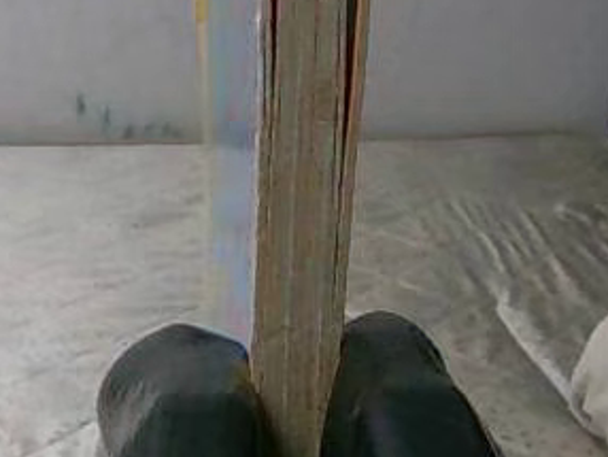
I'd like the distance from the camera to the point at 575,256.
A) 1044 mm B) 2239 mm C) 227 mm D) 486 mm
A) 1044 mm
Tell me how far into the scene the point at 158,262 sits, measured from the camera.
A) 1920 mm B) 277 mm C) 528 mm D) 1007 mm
D) 1007 mm
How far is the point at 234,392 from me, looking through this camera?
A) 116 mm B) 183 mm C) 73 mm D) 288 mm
C) 73 mm
